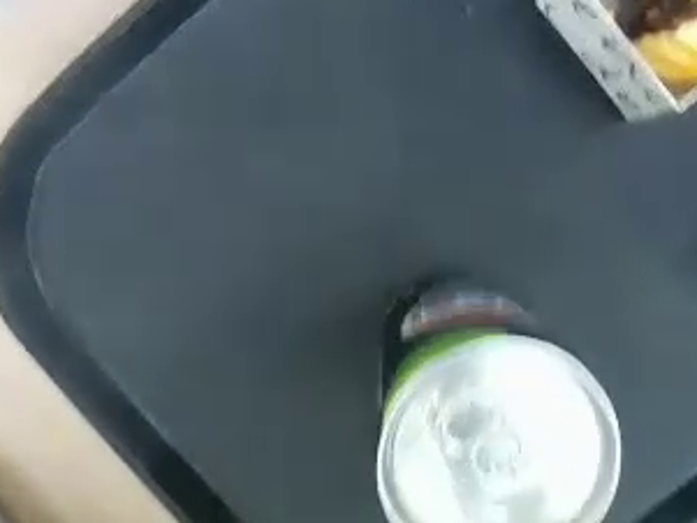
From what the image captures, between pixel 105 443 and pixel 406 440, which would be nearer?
pixel 406 440

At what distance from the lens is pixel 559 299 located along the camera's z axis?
0.28 metres

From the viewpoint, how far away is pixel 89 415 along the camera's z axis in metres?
0.28

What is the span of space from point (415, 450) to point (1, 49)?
0.699ft

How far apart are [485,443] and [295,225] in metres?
0.13

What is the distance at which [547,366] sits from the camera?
160mm

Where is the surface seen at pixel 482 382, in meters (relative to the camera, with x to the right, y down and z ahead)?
(0.026, 0.023, 0.161)

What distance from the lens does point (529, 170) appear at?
10.74 inches

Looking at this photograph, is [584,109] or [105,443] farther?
[105,443]

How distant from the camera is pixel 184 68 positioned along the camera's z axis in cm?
27.4

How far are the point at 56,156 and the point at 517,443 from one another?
19.3cm

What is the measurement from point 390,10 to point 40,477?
211mm

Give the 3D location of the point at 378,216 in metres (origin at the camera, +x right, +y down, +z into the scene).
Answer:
(0.010, -0.015, 0.277)

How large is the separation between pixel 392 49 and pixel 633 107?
7.9cm

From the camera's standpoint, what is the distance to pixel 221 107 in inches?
10.83

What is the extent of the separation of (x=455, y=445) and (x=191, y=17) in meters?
0.18

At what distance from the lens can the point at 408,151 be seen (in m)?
0.27

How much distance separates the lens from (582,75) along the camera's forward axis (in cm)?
26.8

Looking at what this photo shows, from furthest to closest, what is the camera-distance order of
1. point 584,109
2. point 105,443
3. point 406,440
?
point 105,443
point 584,109
point 406,440

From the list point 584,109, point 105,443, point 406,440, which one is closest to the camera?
point 406,440

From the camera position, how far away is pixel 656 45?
205 mm

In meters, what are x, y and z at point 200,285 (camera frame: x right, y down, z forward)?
(-0.050, 0.008, 0.283)

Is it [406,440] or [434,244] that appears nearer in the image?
[406,440]
